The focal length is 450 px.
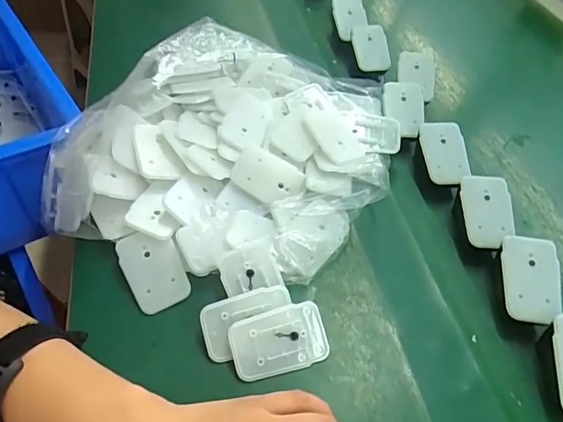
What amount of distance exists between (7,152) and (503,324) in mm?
460

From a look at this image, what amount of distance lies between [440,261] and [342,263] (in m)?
0.09

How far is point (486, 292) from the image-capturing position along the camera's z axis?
0.38 m

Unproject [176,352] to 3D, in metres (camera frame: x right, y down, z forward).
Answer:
(-0.078, 0.105, 0.337)

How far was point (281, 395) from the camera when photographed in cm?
27.9

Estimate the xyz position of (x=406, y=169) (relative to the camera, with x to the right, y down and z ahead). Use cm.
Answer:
(12.9, -4.3, 47.1)

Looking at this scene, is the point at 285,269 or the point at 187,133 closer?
the point at 285,269

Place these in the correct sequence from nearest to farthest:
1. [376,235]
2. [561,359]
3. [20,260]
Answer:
[561,359] < [376,235] < [20,260]

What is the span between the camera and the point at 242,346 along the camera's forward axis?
0.33 m

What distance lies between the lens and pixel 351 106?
0.47 metres

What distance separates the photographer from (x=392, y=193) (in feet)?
1.45

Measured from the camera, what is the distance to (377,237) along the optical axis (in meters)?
0.41

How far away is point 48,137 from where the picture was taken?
43.3 centimetres

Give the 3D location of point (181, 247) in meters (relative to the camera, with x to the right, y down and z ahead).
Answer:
(-0.080, 0.029, 0.359)

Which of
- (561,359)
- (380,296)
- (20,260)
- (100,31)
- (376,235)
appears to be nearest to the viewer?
(561,359)

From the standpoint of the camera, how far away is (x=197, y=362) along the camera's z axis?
335mm

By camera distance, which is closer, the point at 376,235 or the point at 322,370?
the point at 322,370

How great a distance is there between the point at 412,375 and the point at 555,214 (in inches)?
9.11

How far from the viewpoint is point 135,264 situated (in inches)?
14.43

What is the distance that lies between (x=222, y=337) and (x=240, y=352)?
0.02 m

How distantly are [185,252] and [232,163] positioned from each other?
0.10 meters

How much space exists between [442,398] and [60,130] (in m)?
0.40
